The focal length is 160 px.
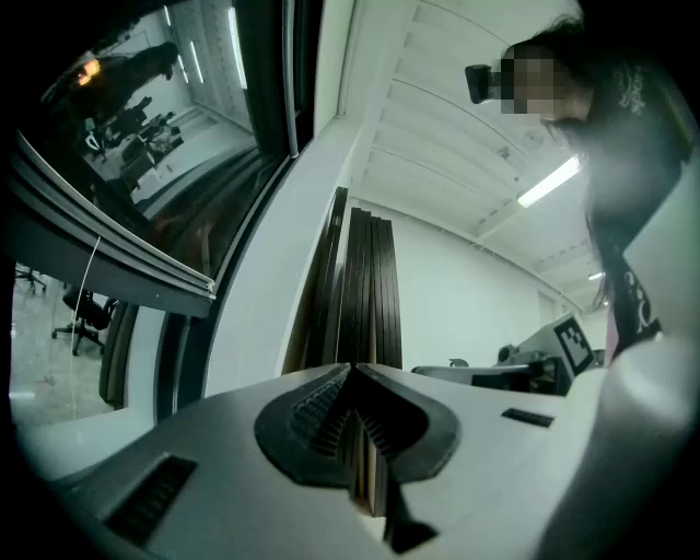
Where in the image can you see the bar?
(121, 246)

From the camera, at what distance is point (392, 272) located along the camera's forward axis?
2.952 ft

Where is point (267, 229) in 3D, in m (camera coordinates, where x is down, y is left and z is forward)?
(-0.220, 0.350, 0.626)

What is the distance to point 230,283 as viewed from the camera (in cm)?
52.9

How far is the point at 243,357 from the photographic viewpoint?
489 mm

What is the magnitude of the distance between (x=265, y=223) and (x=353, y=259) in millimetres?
458

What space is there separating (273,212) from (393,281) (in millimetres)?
682

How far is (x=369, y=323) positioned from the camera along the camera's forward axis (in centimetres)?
76.7

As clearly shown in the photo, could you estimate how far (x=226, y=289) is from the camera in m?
0.519

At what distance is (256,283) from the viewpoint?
1.855 feet

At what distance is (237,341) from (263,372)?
140 millimetres

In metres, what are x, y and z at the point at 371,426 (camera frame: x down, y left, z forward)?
(0.088, -0.012, 0.081)

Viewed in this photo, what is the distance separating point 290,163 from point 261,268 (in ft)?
1.911

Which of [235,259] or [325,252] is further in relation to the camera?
[325,252]

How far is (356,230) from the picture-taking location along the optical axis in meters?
0.926

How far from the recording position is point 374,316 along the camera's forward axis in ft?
2.594
